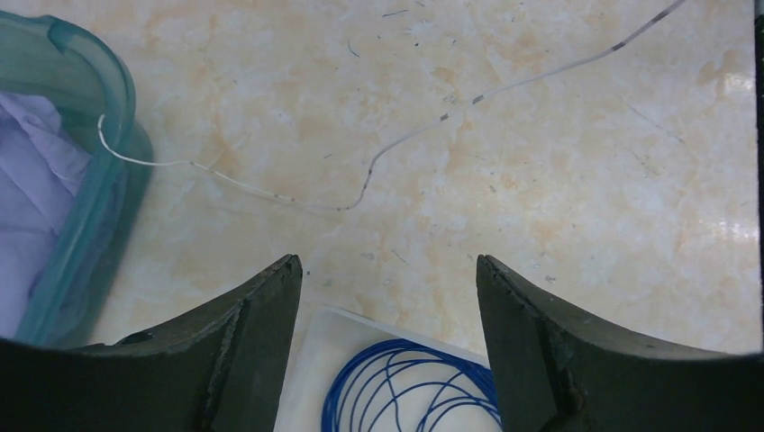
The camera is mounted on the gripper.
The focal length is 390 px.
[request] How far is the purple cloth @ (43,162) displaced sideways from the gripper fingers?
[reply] Left by 0.240 m.
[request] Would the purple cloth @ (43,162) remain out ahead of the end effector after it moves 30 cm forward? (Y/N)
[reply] N.
